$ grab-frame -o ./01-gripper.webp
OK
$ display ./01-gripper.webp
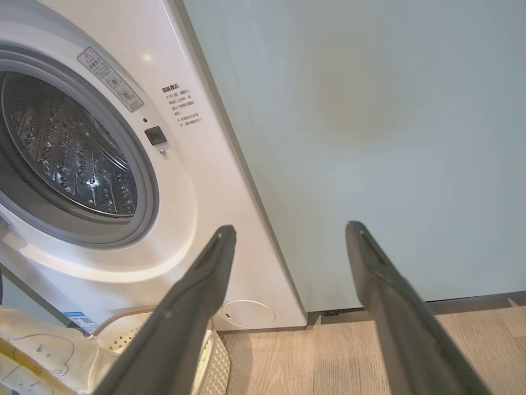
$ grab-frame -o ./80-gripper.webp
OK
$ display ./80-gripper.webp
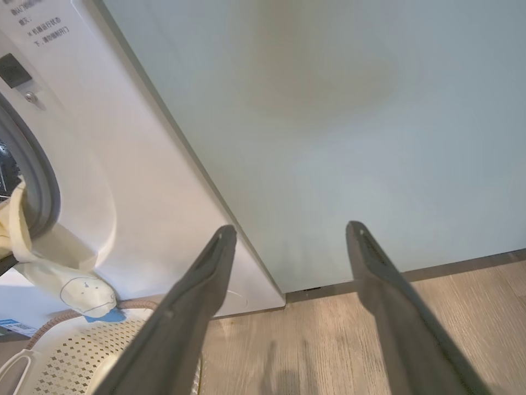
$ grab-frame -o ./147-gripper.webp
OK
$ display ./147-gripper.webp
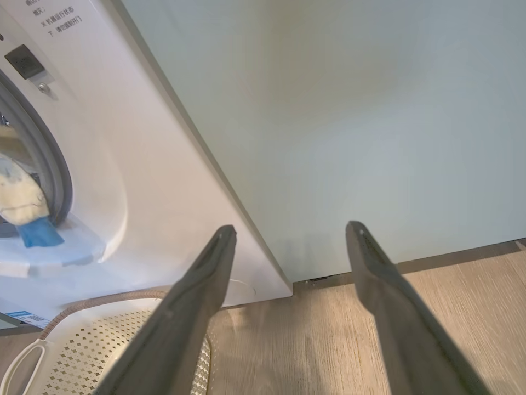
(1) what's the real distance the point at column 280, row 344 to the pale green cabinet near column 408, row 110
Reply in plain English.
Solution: The distance of the point at column 280, row 344 from the pale green cabinet near column 408, row 110 is about 42.4 cm.
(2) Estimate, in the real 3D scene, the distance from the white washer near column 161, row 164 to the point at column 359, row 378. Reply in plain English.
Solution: Between the white washer near column 161, row 164 and the point at column 359, row 378, the distance is 41.3 cm.
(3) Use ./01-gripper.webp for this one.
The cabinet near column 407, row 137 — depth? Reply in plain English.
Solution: The cabinet near column 407, row 137 has a depth from the camera of 29.3 cm.
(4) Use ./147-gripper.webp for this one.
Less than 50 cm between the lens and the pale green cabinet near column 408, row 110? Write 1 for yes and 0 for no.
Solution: 1
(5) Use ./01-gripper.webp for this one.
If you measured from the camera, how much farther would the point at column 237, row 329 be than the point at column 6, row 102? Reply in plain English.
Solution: The point at column 237, row 329 sits deeper in the scene than the point at column 6, row 102, by 13.9 cm.
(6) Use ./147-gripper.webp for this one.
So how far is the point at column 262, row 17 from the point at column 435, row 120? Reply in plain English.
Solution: The point at column 262, row 17 and the point at column 435, row 120 are 17.3 cm apart.
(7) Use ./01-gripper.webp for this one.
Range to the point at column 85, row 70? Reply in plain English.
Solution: The point at column 85, row 70 lies at roughly 32.9 cm from the camera.
